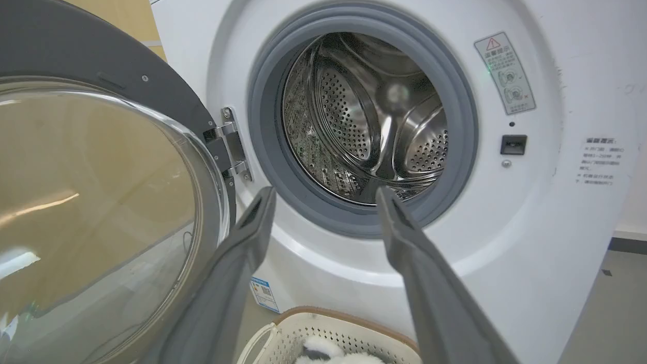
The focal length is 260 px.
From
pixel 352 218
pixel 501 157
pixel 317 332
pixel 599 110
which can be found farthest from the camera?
pixel 317 332

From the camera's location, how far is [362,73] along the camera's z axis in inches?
25.93

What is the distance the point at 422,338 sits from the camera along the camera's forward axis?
67mm

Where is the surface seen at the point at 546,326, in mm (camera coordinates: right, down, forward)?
(293, 190, 320)

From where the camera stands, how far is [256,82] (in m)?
0.376

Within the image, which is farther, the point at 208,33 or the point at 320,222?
the point at 320,222

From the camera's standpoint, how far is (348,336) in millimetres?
481

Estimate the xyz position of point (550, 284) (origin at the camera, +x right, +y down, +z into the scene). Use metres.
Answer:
(0.271, 0.122, 0.293)

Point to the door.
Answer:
[94,202]

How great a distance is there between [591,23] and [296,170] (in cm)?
41.7

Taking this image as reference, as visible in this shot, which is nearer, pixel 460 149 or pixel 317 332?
pixel 460 149

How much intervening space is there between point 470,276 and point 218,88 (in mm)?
473

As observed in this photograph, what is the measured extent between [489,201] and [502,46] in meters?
0.168

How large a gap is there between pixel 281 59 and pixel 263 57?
0.093 feet

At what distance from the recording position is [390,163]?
74.0 cm

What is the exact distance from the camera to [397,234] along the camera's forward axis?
8.6cm

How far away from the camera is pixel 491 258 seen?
316 mm

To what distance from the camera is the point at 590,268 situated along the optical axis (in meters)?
0.264

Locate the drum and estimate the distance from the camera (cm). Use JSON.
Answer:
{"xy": [363, 115], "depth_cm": 70.5}
